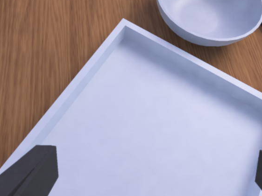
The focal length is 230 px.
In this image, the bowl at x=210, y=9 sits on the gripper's right.
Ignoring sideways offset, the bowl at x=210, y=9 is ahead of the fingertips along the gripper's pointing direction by 227 mm.
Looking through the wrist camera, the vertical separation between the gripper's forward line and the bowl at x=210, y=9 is 101 mm up.
